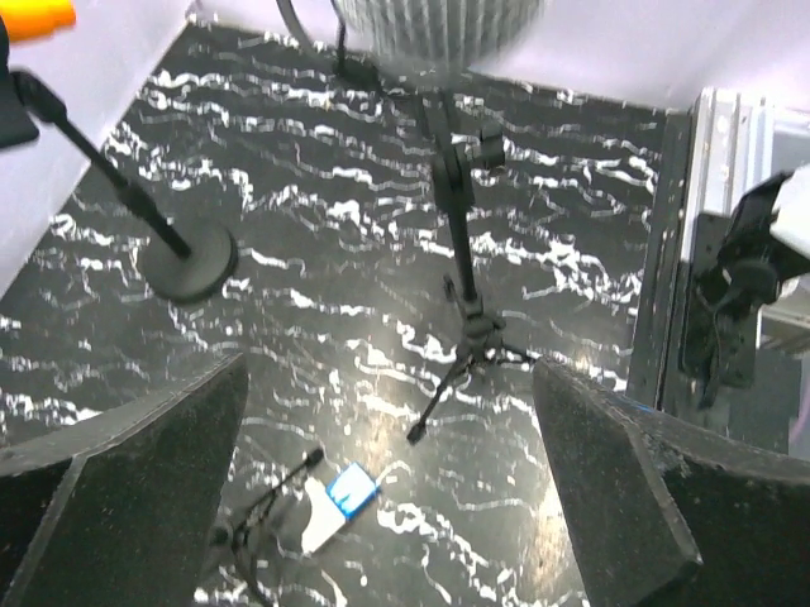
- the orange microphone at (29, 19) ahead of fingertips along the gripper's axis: 26.4 cm
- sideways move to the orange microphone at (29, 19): Left 23.5 cm
